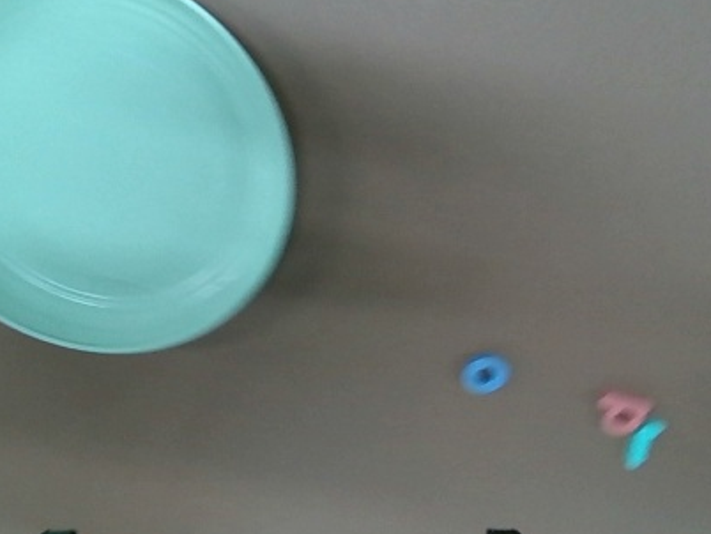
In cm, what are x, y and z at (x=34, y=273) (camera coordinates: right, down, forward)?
(-17.5, 0.3, 36.5)

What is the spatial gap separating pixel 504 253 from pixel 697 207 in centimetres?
10.4

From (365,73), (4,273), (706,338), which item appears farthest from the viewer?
(706,338)

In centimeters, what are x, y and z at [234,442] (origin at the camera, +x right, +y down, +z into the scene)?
(-7.7, 11.1, 42.6)

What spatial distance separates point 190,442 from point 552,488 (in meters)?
0.237

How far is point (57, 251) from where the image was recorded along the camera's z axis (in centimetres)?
36.3

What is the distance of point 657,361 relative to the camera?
16.25 inches

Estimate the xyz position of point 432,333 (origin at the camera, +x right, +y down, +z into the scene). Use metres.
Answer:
(0.044, 0.039, 0.399)

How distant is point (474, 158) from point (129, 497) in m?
0.308

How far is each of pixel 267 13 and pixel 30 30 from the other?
0.112 metres

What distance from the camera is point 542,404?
0.422 m

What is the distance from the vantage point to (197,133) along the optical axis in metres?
0.342

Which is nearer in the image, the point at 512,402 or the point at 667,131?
the point at 667,131

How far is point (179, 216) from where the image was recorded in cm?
35.8

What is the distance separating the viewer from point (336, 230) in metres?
0.371

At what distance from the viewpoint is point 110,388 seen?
1.334 feet

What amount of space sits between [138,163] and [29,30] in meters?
0.078

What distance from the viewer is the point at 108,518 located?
0.449 m

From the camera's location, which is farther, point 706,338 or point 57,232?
point 706,338

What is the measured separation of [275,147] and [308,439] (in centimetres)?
19.0

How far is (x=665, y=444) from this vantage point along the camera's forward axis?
0.439 metres

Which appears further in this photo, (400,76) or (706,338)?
(706,338)

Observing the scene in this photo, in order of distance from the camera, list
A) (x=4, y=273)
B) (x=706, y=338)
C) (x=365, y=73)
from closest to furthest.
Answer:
1. (x=365, y=73)
2. (x=4, y=273)
3. (x=706, y=338)
